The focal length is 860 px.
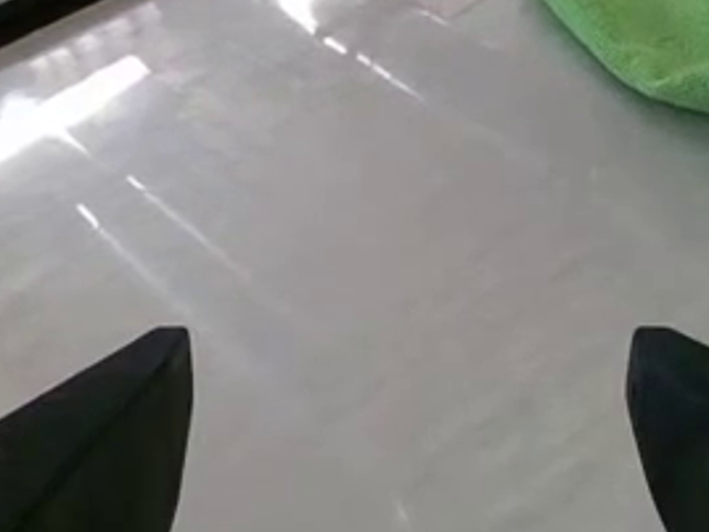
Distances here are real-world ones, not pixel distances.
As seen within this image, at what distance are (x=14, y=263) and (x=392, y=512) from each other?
0.16m

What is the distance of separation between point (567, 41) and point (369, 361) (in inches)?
7.51

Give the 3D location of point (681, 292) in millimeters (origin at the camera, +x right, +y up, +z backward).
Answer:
(106, -8, -281)

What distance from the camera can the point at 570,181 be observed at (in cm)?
31.6

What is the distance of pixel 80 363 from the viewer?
26.8 centimetres

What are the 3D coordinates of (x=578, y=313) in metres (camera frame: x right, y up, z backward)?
(0.071, -0.015, -0.276)

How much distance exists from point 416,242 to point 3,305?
0.14 metres

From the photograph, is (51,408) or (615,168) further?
(615,168)

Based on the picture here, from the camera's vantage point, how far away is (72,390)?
0.08 metres

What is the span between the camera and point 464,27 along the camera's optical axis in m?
0.38

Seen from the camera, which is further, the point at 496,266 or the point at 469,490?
the point at 496,266

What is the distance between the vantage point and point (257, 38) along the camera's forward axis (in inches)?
15.03

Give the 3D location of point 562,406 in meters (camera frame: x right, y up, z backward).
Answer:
(0.061, -0.041, -0.254)

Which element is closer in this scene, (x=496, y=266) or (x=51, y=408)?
(x=51, y=408)

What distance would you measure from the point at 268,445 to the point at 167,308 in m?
0.06

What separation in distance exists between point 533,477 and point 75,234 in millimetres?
177

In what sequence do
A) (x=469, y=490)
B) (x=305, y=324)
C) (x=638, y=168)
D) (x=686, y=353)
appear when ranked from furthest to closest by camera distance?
1. (x=638, y=168)
2. (x=305, y=324)
3. (x=469, y=490)
4. (x=686, y=353)

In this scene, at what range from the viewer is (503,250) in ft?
0.97

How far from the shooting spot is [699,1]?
352 mm

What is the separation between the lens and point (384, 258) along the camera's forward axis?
29.4 centimetres

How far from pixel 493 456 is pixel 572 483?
22 millimetres

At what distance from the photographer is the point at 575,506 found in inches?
9.19

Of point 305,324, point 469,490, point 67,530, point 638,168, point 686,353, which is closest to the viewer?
point 67,530
